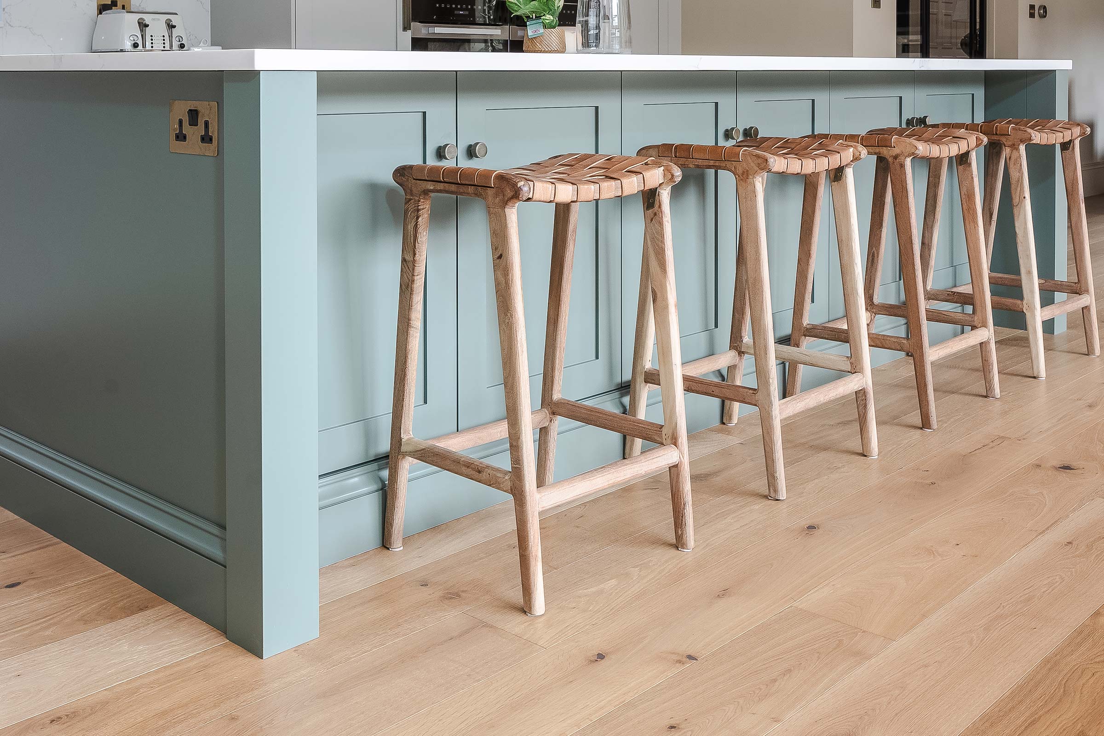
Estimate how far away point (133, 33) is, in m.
3.227
